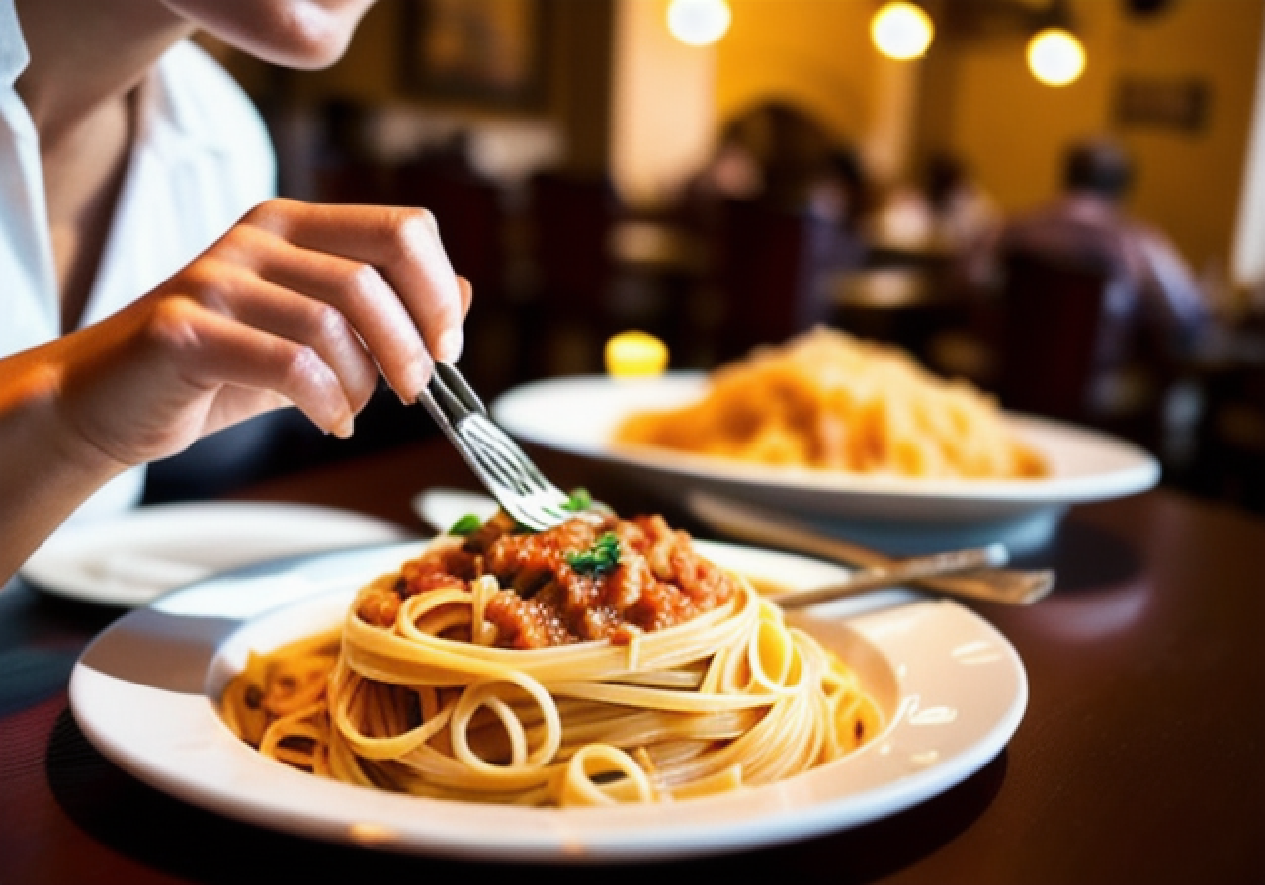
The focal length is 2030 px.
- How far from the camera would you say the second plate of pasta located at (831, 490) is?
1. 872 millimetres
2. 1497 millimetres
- 1
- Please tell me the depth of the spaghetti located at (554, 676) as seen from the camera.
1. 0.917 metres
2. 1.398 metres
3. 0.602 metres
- 3
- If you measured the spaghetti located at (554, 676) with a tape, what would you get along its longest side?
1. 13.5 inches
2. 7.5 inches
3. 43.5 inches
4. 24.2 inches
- 2
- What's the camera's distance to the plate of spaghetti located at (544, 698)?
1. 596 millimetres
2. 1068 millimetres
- 1
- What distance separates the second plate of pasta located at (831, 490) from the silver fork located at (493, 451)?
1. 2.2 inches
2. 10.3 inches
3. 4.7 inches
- 2
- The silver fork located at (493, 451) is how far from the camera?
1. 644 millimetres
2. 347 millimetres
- 1
